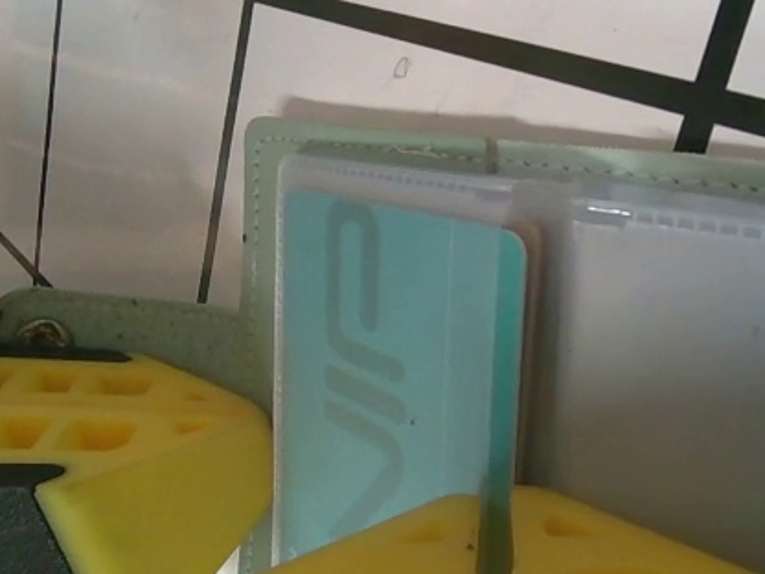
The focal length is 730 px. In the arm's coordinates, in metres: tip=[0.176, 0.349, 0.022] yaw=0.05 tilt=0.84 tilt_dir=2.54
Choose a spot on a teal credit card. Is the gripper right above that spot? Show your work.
Teal credit card: pixel (399, 313)
Spot straight below the gripper: (546, 507)
Error right in the picture ≈ -0.018 m
Error up in the picture ≈ 0.027 m
Picture right, in the arm's axes = (cos(yaw), sin(yaw)) = (cos(0.05), sin(0.05)) = (0.999, 0.050)
Picture up, in the arm's axes = (-sin(yaw), cos(yaw)) = (-0.050, 0.999)
Move = error right * picture right + error up * picture up = -0.018 * (0.999, 0.050) + 0.027 * (-0.050, 0.999) = (-0.019, 0.026) m
Target = tip + move = (0.176, 0.349) + (-0.019, 0.026) = (0.157, 0.375) m
Length of the move = sqrt((-0.019)^2 + 0.026^2) = 0.032 m
Lined up (within 0.02 m)? 0.032 >= 0.02, so no
